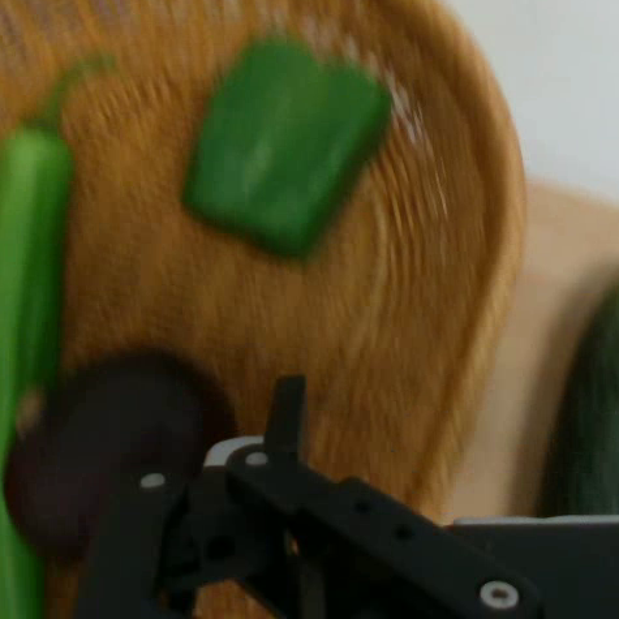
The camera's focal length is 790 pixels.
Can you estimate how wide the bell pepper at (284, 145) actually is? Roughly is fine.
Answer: 6 cm.
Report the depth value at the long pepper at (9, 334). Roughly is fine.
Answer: 31 cm.
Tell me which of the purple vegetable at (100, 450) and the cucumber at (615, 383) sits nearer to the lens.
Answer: The purple vegetable.
